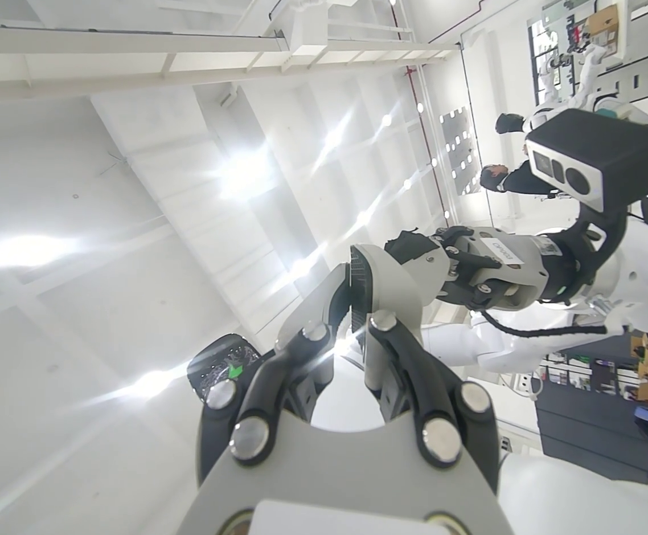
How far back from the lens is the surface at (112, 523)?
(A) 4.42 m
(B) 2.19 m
(A) 4.42 m
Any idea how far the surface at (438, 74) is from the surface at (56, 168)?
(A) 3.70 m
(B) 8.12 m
(B) 8.12 m
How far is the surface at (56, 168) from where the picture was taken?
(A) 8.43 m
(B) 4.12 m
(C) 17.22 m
(B) 4.12 m
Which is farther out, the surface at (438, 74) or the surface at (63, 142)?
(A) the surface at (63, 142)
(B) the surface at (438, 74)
(B) the surface at (438, 74)
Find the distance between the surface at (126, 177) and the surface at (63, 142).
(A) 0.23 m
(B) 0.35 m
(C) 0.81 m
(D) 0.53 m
(C) 0.81 m
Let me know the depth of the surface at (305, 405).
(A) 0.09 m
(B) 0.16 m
(A) 0.09 m
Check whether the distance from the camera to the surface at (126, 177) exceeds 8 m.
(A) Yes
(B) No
(B) No
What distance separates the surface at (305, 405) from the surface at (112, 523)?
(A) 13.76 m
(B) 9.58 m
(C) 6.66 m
(C) 6.66 m
